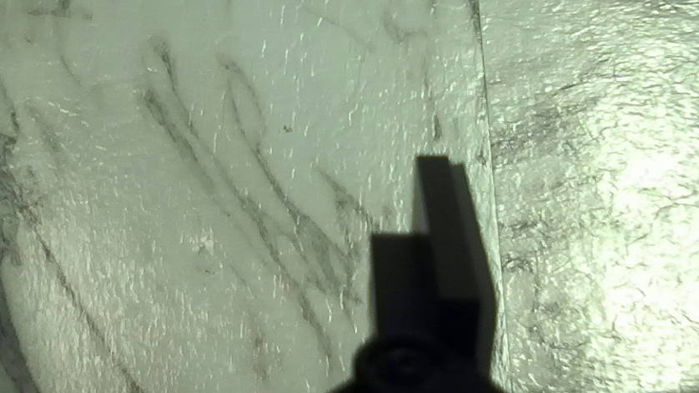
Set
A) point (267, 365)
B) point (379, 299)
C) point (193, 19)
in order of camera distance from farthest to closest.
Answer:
point (267, 365), point (193, 19), point (379, 299)

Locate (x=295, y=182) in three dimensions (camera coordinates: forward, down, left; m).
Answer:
(0.485, -0.008, 0.029)

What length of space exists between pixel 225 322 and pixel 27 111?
152 mm

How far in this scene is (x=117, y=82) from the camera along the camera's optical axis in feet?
1.518

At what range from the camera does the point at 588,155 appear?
50.6cm

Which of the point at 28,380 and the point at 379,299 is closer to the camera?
the point at 379,299

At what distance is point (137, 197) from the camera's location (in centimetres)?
47.4

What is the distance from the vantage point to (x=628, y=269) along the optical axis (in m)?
0.520

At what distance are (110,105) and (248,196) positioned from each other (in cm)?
8.6

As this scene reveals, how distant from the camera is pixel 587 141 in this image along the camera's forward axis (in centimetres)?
50.4

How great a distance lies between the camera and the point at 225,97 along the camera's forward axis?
18.59 inches

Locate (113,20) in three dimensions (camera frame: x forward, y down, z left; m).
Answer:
(0.457, -0.090, 0.120)

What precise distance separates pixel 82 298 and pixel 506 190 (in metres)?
0.239

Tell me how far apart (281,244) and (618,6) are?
0.225m

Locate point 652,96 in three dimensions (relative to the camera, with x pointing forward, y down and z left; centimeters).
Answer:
(50.5, -5.6, -16.9)

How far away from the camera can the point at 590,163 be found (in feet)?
1.662

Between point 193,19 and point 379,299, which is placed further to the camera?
point 193,19

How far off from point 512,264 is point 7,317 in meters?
0.277

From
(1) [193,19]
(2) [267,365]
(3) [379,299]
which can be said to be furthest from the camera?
(2) [267,365]

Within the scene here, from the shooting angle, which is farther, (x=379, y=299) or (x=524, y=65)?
(x=524, y=65)

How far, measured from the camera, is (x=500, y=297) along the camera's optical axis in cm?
51.3

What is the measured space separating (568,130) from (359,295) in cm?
14.8

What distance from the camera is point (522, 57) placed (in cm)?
49.1
